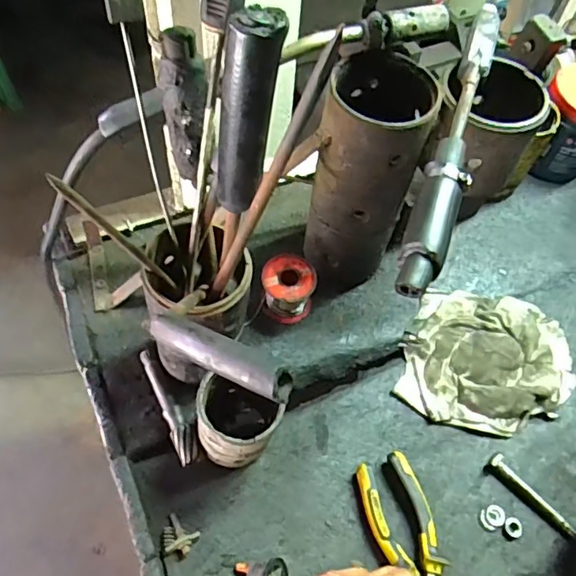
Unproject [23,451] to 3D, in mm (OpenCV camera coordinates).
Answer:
(-680, 420, 1378)

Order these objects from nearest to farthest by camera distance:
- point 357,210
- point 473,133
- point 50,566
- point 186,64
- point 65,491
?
point 186,64 < point 473,133 < point 357,210 < point 50,566 < point 65,491

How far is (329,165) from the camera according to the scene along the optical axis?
462 mm

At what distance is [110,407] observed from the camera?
51.0 centimetres

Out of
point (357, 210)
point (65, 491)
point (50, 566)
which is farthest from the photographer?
point (65, 491)

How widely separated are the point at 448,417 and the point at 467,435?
1.01 inches

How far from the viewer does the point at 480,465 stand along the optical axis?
523 millimetres

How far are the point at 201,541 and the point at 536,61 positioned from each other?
25.35 inches

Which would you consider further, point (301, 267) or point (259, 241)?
point (259, 241)

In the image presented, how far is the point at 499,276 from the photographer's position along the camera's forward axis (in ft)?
2.035

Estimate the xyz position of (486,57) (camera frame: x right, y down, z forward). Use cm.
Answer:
(15.6, -18.1, 42.1)

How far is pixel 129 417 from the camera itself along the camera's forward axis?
1.664ft

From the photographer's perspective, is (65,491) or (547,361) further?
(65,491)

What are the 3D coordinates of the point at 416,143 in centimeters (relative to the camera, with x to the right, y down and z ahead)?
(10.3, -11.6, 43.0)

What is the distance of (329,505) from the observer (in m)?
0.493

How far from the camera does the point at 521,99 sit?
48.7 cm

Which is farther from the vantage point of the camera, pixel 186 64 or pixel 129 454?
pixel 129 454

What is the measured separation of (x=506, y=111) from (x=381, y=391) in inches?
11.56

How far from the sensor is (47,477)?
1.337 meters

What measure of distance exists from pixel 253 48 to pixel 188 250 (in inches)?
6.83

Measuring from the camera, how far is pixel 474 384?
1.773ft

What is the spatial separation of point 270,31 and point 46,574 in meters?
1.299

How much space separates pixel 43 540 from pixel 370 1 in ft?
4.286
